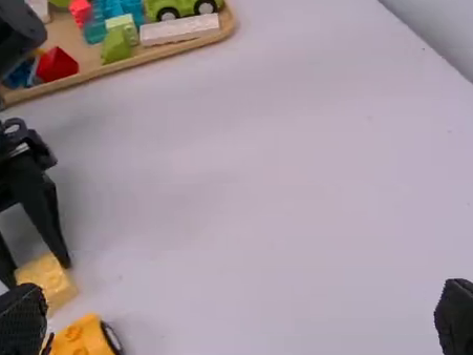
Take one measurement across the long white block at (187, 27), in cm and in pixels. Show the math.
True size ≈ 9.5 cm
Endpoints: (139, 36), (218, 23)
Size in the image = √((218 - 139)² + (36 - 23)²) = 80 px
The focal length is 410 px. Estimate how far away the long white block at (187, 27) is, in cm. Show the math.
Depth = focal length × true size / size in the image = 410 × 9.5 / 80 = 48.7 cm
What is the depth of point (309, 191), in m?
0.346
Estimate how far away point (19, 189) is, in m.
0.299
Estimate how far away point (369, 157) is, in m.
0.362
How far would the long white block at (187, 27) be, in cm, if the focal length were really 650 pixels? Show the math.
Depth = focal length × true size / size in the image = 650 × 9.5 / 80 = 77.2 cm
